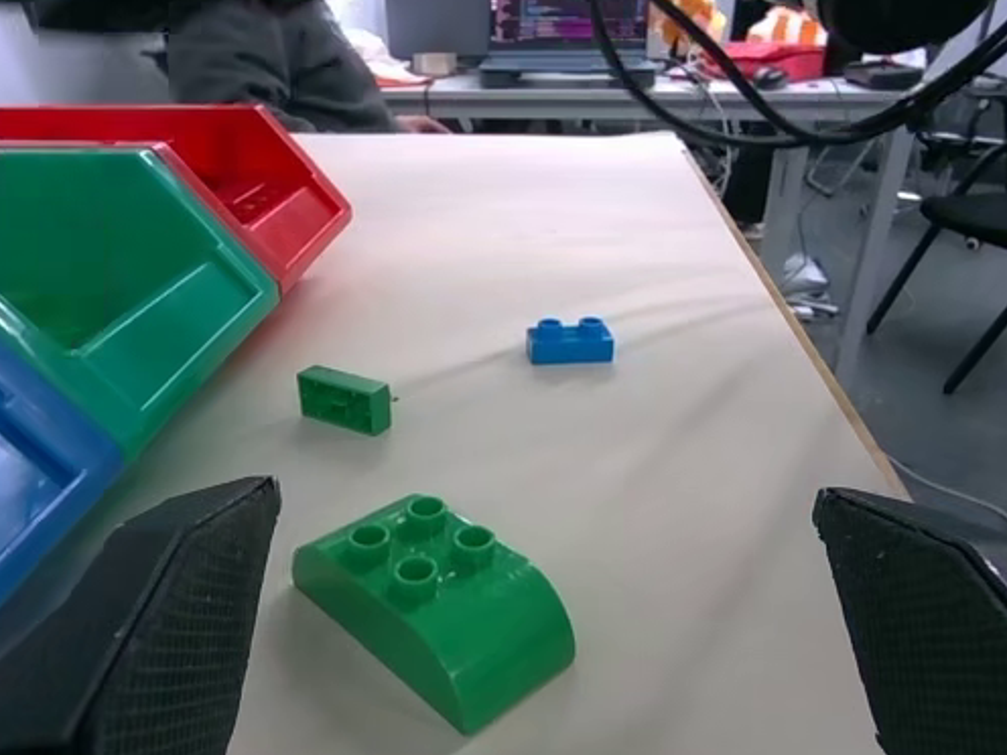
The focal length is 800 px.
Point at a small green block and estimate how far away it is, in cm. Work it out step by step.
Pixel: (346, 400)
Opposite edges: (337, 424), (351, 373)
Size in pixels = √((351 - 337)² + (424 - 373)²) = 53 px
Real size ≈ 1.8 cm
Distance = focal length · real size / size in pixels = 800 · 1.8 / 53 = 27.2 cm
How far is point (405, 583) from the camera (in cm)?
16.2
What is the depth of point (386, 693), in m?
0.168
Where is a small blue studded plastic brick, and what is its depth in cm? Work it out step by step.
Pixel: (555, 344)
Opposite edges: (526, 342), (611, 339)
Size in pixels = √((611 - 526)² + (342 - 339)²) = 85 px
Real size ≈ 3.2 cm
Distance = focal length · real size / size in pixels = 800 · 3.2 / 85 = 30.1 cm
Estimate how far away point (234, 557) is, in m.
0.086
